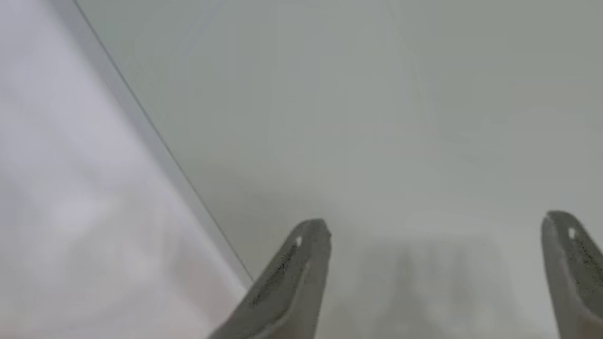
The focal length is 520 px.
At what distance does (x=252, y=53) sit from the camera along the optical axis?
0.214m

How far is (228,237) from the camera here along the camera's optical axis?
0.306 m

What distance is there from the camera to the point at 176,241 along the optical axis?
0.319 meters

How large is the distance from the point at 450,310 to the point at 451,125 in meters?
0.153

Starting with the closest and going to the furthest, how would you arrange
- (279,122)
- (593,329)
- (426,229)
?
(593,329), (279,122), (426,229)

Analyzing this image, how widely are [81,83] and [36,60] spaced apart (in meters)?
0.018

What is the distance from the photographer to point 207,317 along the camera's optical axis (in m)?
0.380

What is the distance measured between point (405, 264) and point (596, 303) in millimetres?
221

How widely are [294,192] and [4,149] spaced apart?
0.465ft

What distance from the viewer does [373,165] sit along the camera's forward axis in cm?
24.2

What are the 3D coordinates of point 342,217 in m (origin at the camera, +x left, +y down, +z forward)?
(-0.021, 0.025, 0.273)

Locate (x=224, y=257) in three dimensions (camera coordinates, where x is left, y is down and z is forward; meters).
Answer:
(0.044, 0.053, 0.327)

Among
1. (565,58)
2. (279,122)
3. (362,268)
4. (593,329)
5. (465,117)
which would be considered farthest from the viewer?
(362,268)

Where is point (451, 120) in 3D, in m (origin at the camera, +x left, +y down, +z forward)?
(-0.063, -0.021, 0.213)

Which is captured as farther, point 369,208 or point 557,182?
point 369,208

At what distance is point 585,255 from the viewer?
3.28 inches

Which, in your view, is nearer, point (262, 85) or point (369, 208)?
point (262, 85)

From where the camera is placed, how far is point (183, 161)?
0.880 feet

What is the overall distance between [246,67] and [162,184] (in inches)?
3.71

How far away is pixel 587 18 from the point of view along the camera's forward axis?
0.547 ft

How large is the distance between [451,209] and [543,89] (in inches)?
3.27

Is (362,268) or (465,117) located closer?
(465,117)

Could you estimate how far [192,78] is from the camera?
0.755ft
